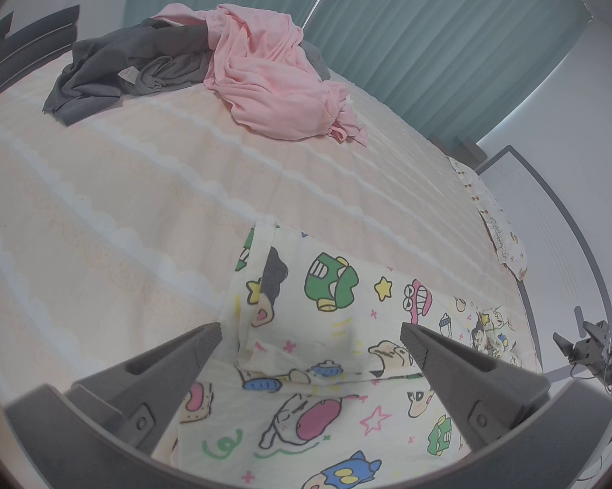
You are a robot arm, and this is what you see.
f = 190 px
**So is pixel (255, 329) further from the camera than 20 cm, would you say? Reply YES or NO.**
NO.

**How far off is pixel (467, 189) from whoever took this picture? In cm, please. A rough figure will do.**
About 80 cm.

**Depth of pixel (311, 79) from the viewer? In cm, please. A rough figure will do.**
21 cm.

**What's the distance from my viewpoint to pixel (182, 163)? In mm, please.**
It's about 150 mm away.

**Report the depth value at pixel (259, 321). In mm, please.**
I'd estimate 117 mm.

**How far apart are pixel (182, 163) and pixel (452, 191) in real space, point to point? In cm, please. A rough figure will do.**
That's roughly 83 cm.

